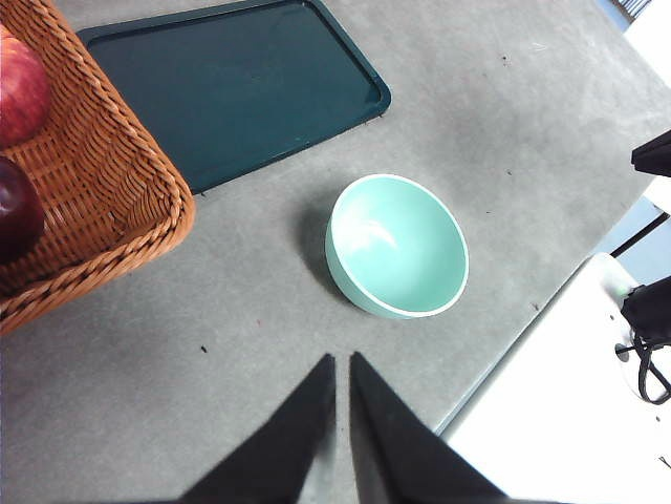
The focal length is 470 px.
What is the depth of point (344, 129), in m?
0.463
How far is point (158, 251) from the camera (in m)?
0.282
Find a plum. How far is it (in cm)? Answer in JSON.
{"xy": [16, 207], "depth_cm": 25.4}
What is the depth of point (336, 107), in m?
0.469
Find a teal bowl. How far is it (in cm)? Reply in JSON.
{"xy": [398, 245], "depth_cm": 42.8}
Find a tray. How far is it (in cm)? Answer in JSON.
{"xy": [230, 85], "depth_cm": 42.6}
